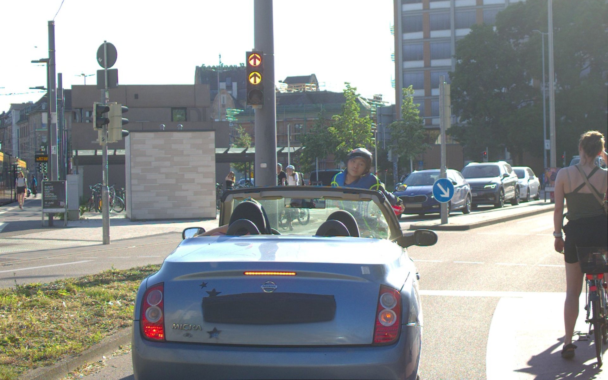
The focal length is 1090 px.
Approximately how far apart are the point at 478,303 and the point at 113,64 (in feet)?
46.9

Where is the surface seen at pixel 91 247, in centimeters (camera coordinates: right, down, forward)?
(-456, 131, 2344)

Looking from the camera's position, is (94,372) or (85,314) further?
(85,314)

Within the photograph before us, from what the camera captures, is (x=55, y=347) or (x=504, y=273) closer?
(x=55, y=347)

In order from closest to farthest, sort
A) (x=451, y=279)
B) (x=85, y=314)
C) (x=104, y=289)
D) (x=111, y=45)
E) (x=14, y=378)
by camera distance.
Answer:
(x=14, y=378)
(x=85, y=314)
(x=104, y=289)
(x=451, y=279)
(x=111, y=45)

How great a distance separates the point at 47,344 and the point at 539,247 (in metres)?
13.9

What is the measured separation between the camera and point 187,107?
72.7 m

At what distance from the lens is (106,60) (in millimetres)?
24758

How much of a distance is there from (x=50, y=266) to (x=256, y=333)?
13311mm

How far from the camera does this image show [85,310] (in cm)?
1060

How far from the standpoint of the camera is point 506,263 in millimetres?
17517

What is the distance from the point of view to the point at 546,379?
8.16 metres

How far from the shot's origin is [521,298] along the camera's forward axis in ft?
42.8

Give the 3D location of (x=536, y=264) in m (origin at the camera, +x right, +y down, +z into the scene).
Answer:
(3.77, 1.25, 17.46)

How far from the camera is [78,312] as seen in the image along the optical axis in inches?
414

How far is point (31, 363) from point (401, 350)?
333cm

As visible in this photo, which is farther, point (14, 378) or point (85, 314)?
point (85, 314)

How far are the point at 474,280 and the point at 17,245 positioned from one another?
12.6 metres

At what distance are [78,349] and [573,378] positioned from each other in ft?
12.4

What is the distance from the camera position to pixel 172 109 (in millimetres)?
72248

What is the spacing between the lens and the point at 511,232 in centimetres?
2479

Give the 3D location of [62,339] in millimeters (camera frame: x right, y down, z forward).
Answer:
(-2007, 1277, 9108)

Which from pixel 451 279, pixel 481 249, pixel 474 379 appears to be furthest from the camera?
pixel 481 249
